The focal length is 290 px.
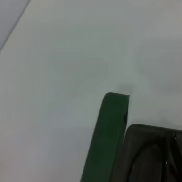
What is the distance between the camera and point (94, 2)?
341mm

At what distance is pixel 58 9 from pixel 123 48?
0.11m

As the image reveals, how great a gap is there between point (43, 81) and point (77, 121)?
6.7cm

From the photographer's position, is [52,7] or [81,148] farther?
[52,7]

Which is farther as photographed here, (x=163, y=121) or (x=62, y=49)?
(x=62, y=49)

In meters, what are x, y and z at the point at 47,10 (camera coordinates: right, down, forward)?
(-0.056, -0.103, 0.362)

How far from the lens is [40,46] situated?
1.110 feet

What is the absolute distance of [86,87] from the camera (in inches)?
11.46

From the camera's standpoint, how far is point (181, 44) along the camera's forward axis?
0.28 metres

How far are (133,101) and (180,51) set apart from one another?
0.07 m

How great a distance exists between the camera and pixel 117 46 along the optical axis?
30.2cm

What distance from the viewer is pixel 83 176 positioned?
0.17m

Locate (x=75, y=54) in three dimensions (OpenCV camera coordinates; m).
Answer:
(-0.017, -0.040, 0.315)

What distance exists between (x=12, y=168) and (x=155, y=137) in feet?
0.46

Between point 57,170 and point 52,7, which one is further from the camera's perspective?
point 52,7

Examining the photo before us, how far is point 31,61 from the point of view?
1.090 ft

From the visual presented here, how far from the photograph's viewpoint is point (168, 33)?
0.29 metres
